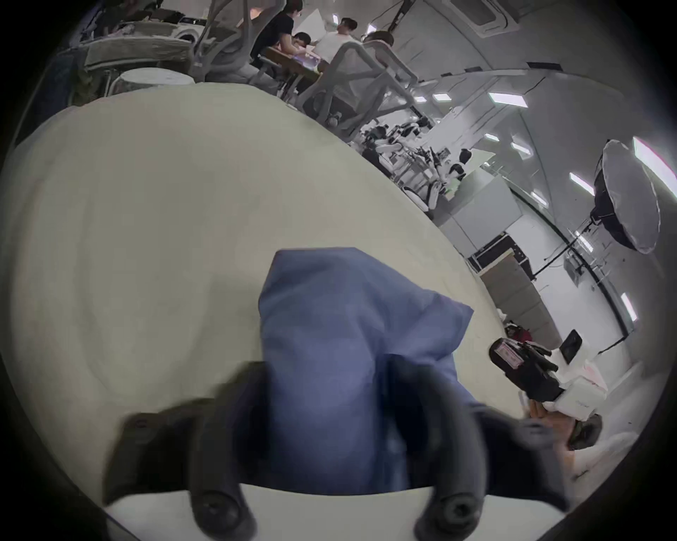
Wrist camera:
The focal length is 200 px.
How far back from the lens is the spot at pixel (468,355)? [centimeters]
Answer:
31.5 centimeters
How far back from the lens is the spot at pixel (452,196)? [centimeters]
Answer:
331.3 centimeters
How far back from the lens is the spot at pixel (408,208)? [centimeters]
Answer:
73.0 centimeters
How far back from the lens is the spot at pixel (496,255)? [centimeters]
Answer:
386.6 centimeters
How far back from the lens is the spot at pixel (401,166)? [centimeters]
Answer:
365.9 centimeters
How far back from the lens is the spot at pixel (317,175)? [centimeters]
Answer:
33.2 centimeters
